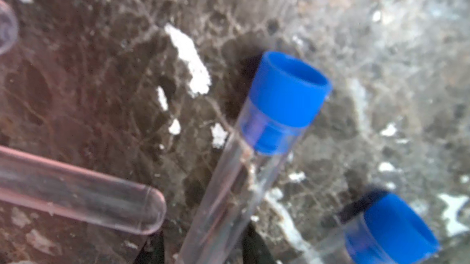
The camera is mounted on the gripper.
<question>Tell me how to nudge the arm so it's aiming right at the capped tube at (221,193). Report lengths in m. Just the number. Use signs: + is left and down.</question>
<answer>(-0.007, -0.025)</answer>
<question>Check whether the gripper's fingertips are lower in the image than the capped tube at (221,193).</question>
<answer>yes</answer>
